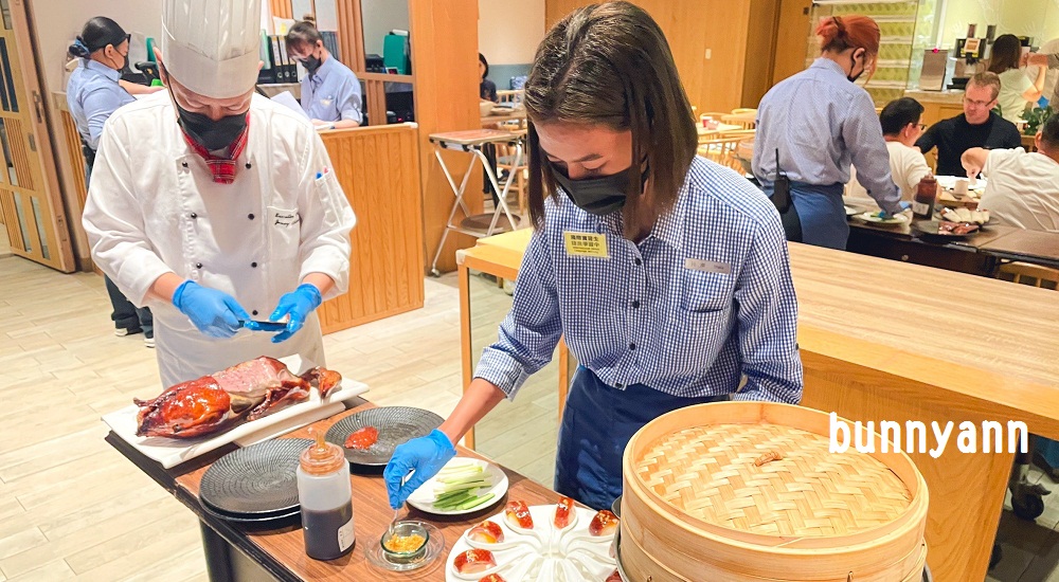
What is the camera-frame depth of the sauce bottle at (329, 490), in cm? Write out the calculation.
Opposite edges: (318, 434), (330, 561)
True size across the view ≈ 19.4 cm
Apparent size = √((330 - 318)² + (561 - 434)²) = 128 px
Focal length ≈ 730 px
Depth = focal length · true size / apparent size = 730 · 19.4 / 128 = 110.6 cm
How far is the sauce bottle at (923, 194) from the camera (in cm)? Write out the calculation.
Opposite edges: (930, 174), (920, 219)
True size across the view ≈ 22.4 cm
Apparent size = √((930 - 920)² + (219 - 174)²) = 46 px
Depth = focal length · true size / apparent size = 730 · 22.4 / 46 = 355.5 cm
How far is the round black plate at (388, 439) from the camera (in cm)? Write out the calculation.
Opposite edges: (353, 466), (431, 411)
True size across the view ≈ 19.4 cm
Apparent size = √((431 - 353)² + (466 - 411)²) = 95 px
Depth = focal length · true size / apparent size = 730 · 19.4 / 95 = 149.1 cm
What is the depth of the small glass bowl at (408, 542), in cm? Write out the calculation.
Opposite edges: (380, 541), (429, 541)
True size across the view ≈ 7.6 cm
Apparent size = 429 - 380 = 49 px
Depth = focal length · true size / apparent size = 730 · 7.6 / 49 = 113.2 cm
